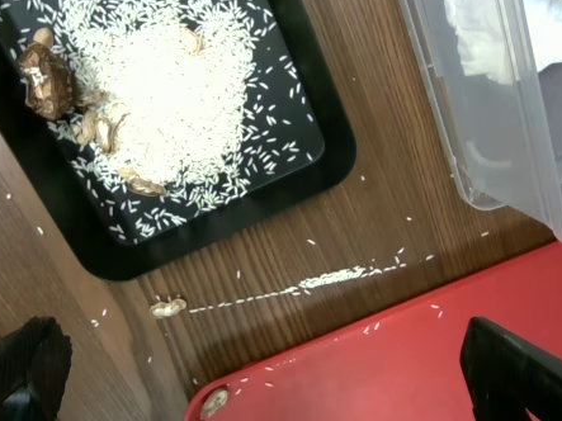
[request] In the approach direction, what's the distance between the fingertips and the black tray at pixel (114, 260)? In millimetres, please. Roughly is fine. Format: JSON
[reply] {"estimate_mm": 162}
[request] Tell me which way, left or right, the TCP should go for the black tray at pixel (114, 260). Format: JSON
[reply] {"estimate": "left"}
